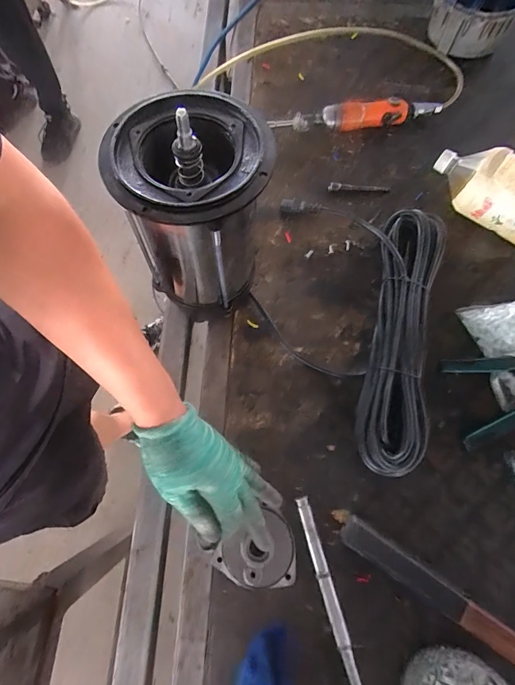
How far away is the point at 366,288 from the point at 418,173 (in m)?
0.227

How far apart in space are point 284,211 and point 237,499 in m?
0.419

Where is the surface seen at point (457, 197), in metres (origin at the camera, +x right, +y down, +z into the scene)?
(0.304, -0.223, 0.560)

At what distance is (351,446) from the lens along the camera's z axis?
0.489m

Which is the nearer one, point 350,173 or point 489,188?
point 489,188

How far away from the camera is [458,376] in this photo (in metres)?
0.513

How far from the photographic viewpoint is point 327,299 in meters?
0.547

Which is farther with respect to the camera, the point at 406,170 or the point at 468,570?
the point at 406,170

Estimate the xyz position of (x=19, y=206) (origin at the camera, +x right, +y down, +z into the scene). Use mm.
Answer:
(-183, -104, 263)

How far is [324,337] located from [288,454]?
6.56 inches

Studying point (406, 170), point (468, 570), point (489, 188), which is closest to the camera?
point (468, 570)

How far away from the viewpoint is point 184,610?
0.427 m

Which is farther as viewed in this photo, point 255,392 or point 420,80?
point 420,80

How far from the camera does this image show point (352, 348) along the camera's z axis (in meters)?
0.526

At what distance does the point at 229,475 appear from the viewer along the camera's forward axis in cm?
36.2

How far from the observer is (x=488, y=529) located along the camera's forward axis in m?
0.474

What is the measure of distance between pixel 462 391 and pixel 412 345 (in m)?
0.108

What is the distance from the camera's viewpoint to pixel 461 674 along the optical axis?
43.2 centimetres

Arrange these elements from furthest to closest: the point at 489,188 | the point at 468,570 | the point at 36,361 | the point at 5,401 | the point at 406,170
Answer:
the point at 406,170 → the point at 489,188 → the point at 468,570 → the point at 36,361 → the point at 5,401

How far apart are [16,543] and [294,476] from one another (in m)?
1.075

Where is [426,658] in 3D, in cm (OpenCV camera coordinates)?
(18.1, 34.1, 42.9)

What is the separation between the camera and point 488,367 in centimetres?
49.5

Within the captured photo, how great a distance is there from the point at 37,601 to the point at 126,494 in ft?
2.141
